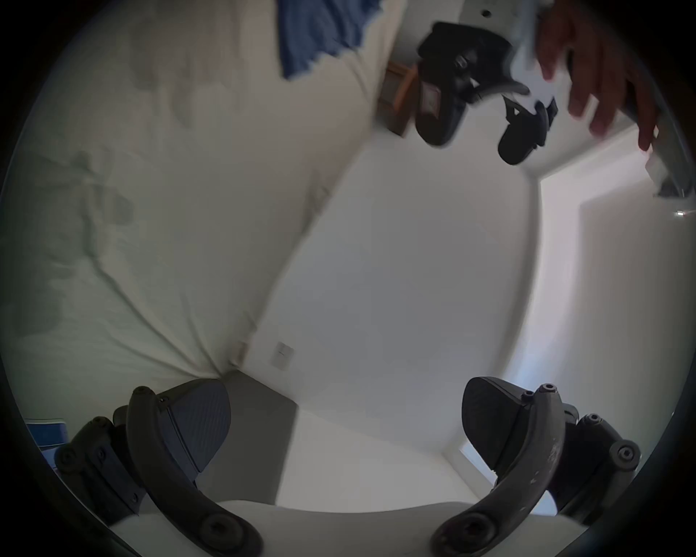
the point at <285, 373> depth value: 124.5 cm
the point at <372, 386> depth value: 129.9 cm
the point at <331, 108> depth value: 53.5 cm
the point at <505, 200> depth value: 160.9 cm
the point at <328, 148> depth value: 75.8 cm
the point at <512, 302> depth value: 150.4 cm
